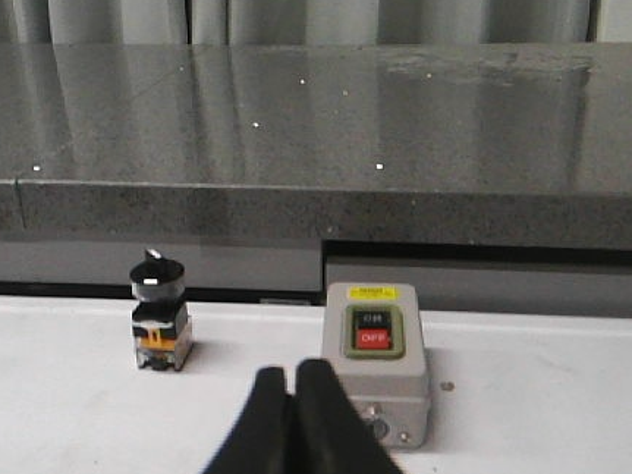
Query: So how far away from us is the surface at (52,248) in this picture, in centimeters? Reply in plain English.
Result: Maybe 54.8 centimetres.
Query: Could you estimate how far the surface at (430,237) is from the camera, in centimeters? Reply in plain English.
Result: Maybe 50.4 centimetres.
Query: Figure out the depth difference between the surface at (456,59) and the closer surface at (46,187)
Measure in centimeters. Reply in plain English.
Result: My estimate is 43.2 centimetres.
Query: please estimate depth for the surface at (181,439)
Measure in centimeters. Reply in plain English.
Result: It's 40.8 centimetres away.
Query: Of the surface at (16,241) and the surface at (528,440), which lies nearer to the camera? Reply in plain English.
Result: The surface at (528,440), by the look of it.
